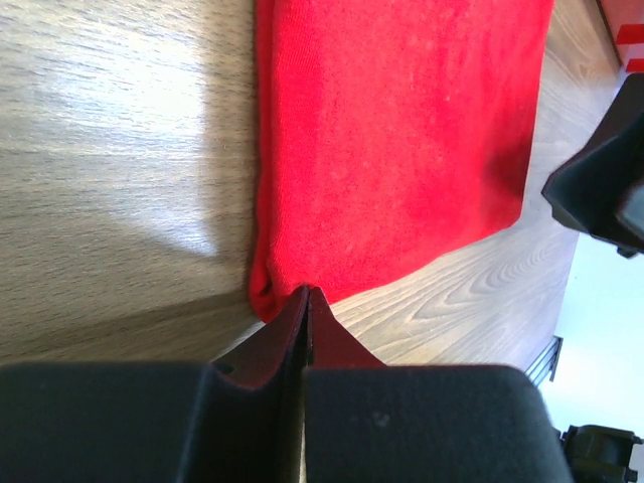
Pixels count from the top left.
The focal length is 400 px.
Say how far the point at (49, 50) is from the point at (2, 132). Report lengths in cm. Number only.
2.0
Say how far the point at (485, 154) is from the point at (29, 78). Report lengths in cm. Number only.
22.6
Say how far the point at (391, 174) is from the point at (272, 63). Report lengths in cm. Number only.
7.5
camera to the point at (485, 154) distance pls
Report lengths in cm. Number only.
23.9
